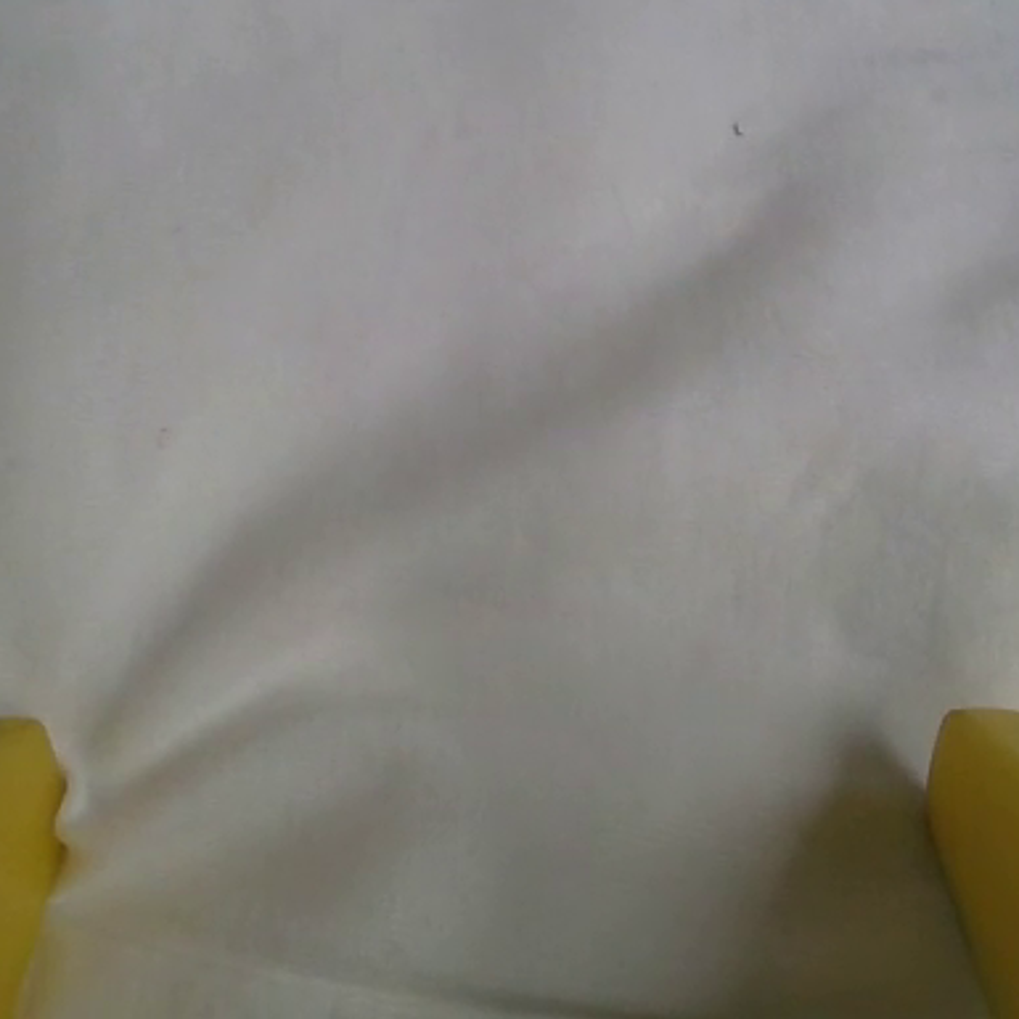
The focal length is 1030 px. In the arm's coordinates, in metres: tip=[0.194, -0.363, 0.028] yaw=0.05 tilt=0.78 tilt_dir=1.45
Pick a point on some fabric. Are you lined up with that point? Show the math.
Fabric: pixel (483, 308)
Going straight down, the gripper lands at: (470, 760)
Gap right in the image ~ 0.002 m
Gap up in the image ~ 0.050 m
Image right, in the arm's axes = (cos(yaw), sin(yaw)) = (cos(0.05), sin(0.05)) = (0.999, 0.050)
Image up, in the arm's axes = (-sin(yaw), cos(yaw)) = (-0.050, 0.999)
Move = gap right * image right + gap up * image up = 0.002 * (0.999, 0.050) + 0.050 * (-0.050, 0.999) = (-0.001, 0.050) m
New position = tip + move = (0.194, -0.363) + (-0.001, 0.050) = (0.193, -0.313) m
Length of the move = sqrt((-0.001)**2 + 0.050**2) = 0.050 m
Lined up (within 0.02 m)? 0.050 >= 0.02, so no
